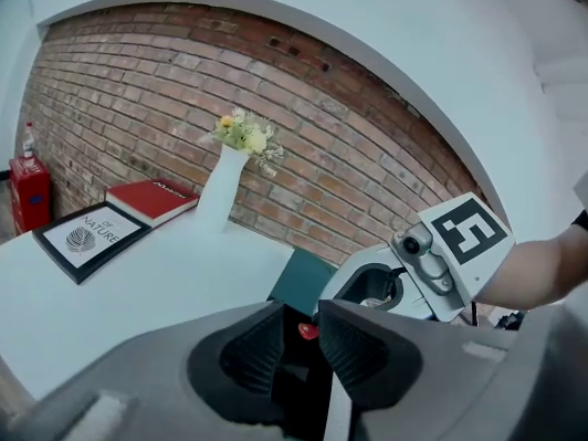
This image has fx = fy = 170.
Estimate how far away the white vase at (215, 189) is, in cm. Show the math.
Real size ≈ 8.3 cm
Edges: (205, 185), (234, 196)
Size in the image = √((234 − 205)² + (196 − 185)²) = 31 px
Depth = focal length × real size ÷ size in the image = 170 × 8.3 ÷ 31 = 45.5 cm
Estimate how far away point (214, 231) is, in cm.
44.6
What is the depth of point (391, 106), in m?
0.488
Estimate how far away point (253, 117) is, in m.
0.474
